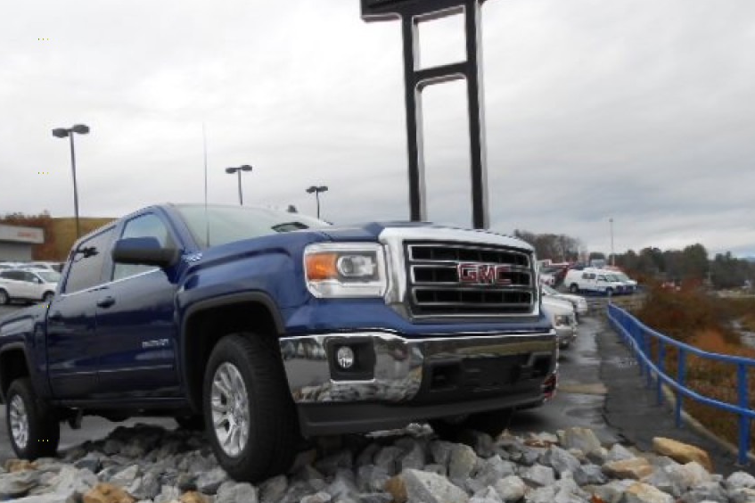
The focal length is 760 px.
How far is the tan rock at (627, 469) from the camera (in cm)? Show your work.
Endpoints: (606, 473), (651, 465)
Real size ≈ 28.6 cm
Apparent size = √((651 - 606)² + (473 - 465)²) = 46 px
Distance from the camera = focal length × real size / apparent size = 760 × 28.6 / 46 = 472.5 cm
